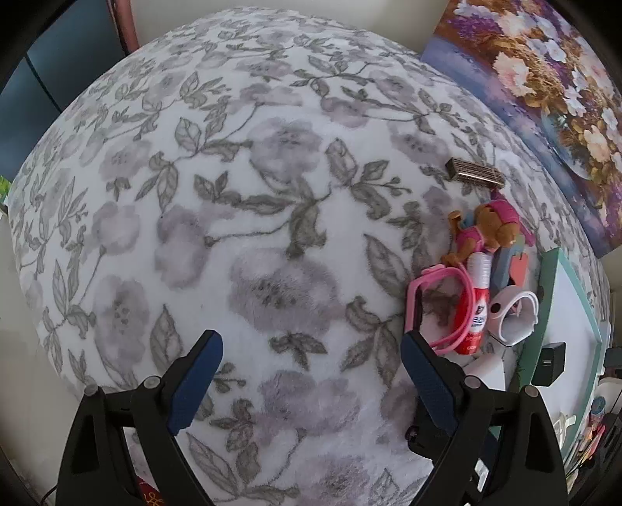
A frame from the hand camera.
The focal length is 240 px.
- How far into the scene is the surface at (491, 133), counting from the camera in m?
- 0.238 m
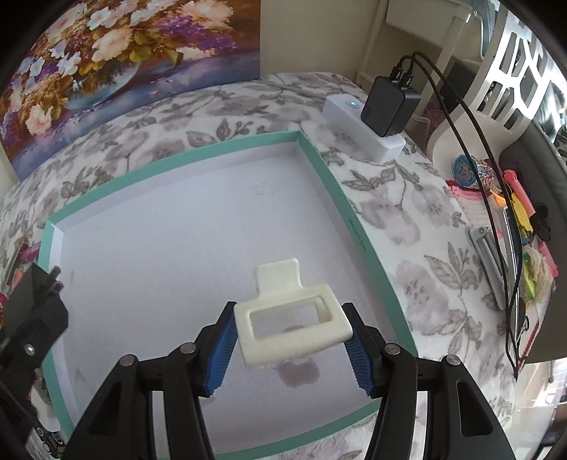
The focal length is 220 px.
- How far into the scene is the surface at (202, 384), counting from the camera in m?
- 0.061 m
